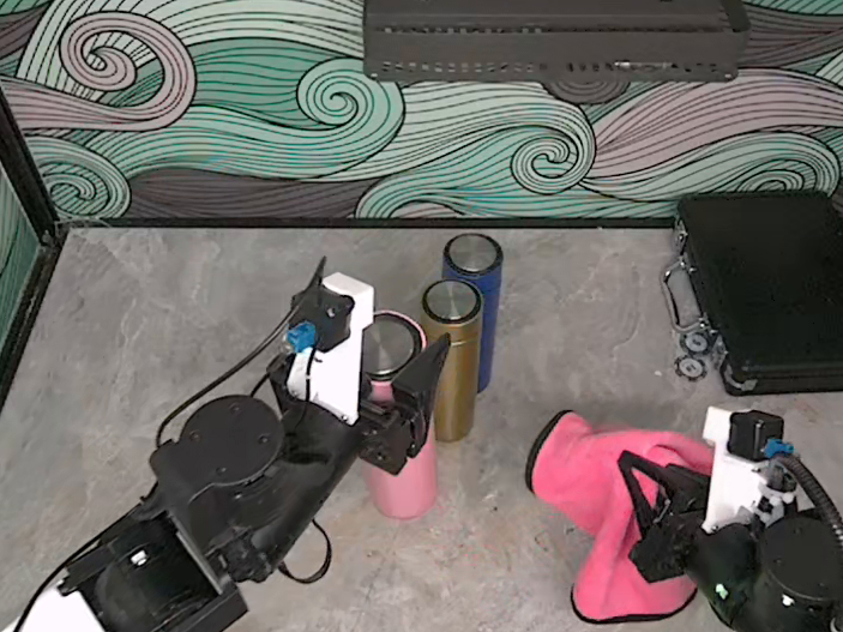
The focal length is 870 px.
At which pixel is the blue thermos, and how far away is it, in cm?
(475, 258), 90.2 cm
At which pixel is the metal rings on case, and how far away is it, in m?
(702, 351), 1.092 m
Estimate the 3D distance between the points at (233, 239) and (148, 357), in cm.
21.6
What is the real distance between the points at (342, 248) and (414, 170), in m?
0.147
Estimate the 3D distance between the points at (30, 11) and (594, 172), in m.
0.747
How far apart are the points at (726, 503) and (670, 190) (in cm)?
69.1
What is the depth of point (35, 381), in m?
1.076
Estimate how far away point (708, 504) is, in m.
0.634
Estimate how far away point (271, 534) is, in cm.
52.6
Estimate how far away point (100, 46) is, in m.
1.063
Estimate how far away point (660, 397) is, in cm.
106.7
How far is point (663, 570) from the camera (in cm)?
65.6
